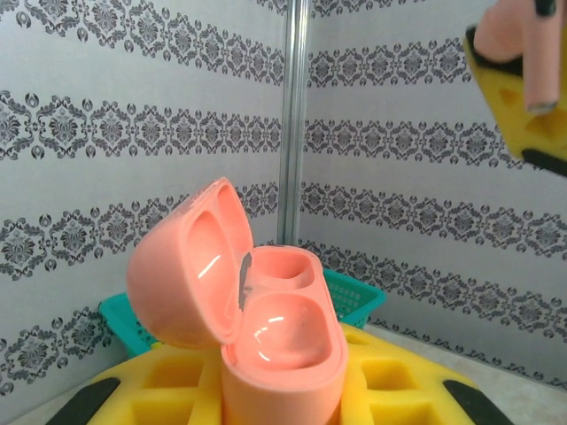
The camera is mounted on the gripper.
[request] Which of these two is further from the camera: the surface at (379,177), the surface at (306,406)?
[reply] The surface at (379,177)
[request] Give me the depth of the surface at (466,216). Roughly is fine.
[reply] 60 cm
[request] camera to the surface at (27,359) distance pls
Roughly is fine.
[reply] 41 cm
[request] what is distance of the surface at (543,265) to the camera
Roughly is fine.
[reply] 55 cm
